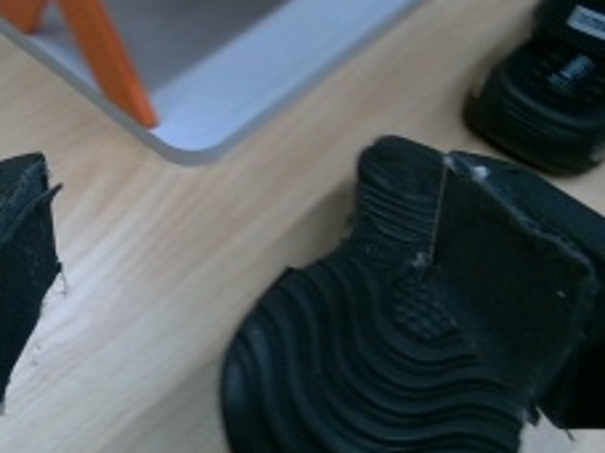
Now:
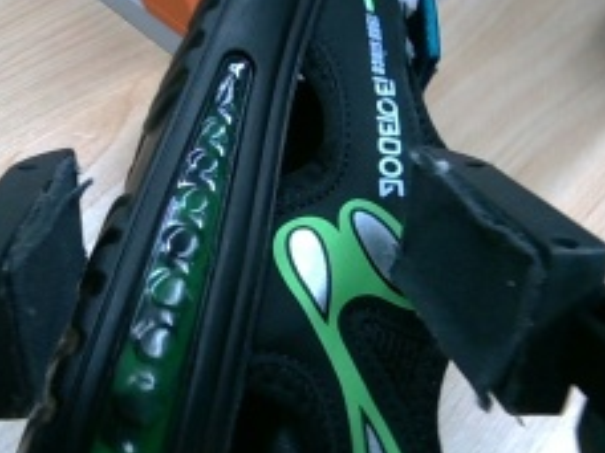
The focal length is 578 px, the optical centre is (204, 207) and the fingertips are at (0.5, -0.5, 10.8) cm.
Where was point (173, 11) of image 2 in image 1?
[122, 99]
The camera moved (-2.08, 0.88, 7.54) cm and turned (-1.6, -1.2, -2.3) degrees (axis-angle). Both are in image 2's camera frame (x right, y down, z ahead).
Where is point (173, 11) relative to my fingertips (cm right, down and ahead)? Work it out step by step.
Same point in image 1: (122, 99)
Lens distortion: small
Without the rotation = (122, 99) rotated by (1.6, 1.2, 2.3) degrees = (139, 80)
Shift in y = 80 - 11 = 69 px
Pixels from centre = 80 - 207 = -127 px
Depth = (focal length · move down - pixels from centre · move ahead) / shift = (578 · 0.88 - (-127) · 7.54) / 69 = (508.64 - (-957.58)) / 69 = 1466.22 / 69 = 21.2 cm
Right of the camera = (x - centre x) · depth / focal length = (173 - 204) · 21.2 / 578 = -1.1 cm
Down from the camera = (y - centre y) · depth / focal length = (11 - 207) · 21.2 / 578 = -7.2 cm
Offset = (right, down, depth) - fingertips = (-1.1, -7.2, 21.2) - (0.5, -0.5, 10.8) = (-1.6, -6.7, 10.4) cm
Would the fingertips close on that exact spot? no
